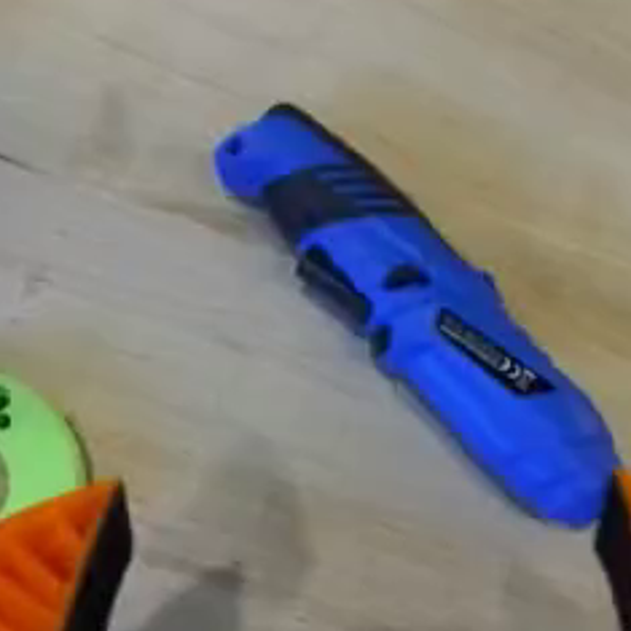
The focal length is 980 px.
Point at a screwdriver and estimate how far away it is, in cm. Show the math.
Position in the image: (412, 320)
Endpoints: (377, 363), (476, 269)
Size in pixels = sqrt((476 - 377)**2 + (363 - 269)**2) = 137 px
True size ~ 5.2 cm
Depth = focal length * true size / size in pixels = 980 * 5.2 / 137 = 37.2 cm
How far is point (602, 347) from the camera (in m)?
0.42
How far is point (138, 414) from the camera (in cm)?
38.5
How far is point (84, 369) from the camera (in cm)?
38.6
